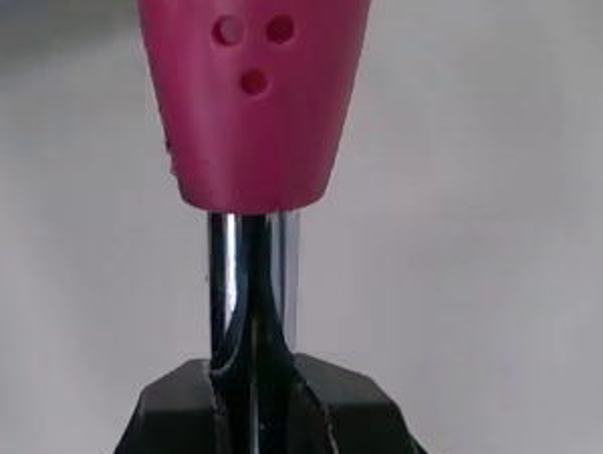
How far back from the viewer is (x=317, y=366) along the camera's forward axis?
9.5cm

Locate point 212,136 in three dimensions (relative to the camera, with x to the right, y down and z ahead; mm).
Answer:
(-9, -9, 84)

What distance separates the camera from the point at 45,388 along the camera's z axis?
0.204 m

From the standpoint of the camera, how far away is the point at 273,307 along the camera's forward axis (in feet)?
0.309

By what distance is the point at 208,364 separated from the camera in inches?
3.85

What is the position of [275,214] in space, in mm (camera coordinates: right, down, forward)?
(-3, -1, 93)

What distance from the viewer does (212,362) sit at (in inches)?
3.79

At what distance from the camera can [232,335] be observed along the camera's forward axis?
9.4cm

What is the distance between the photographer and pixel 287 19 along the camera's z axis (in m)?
0.081

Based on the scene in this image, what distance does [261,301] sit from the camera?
93 millimetres

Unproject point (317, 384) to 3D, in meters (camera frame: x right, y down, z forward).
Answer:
(0.002, 0.018, 0.087)

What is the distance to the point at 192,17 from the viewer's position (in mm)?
80
